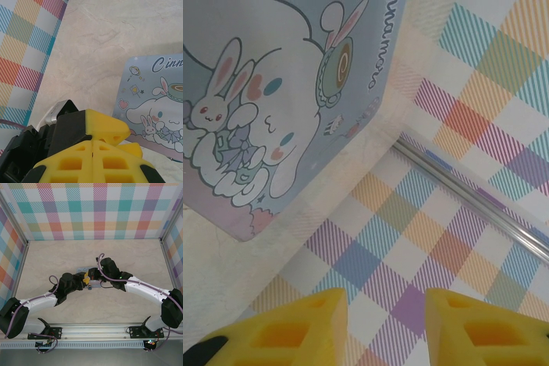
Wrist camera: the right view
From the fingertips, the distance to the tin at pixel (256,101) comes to 8 cm.
